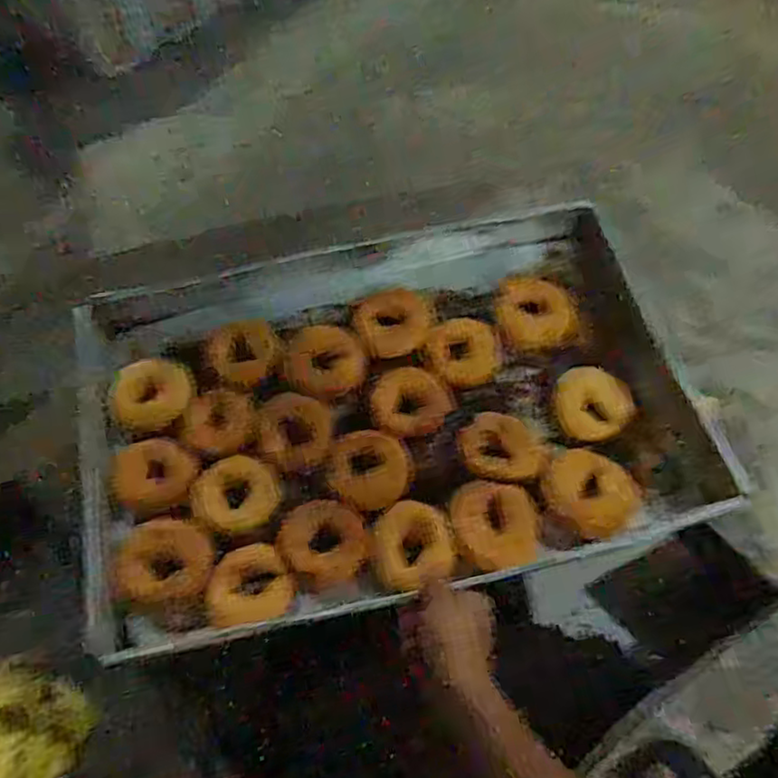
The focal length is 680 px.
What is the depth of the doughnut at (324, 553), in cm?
67.3
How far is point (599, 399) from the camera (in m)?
0.726
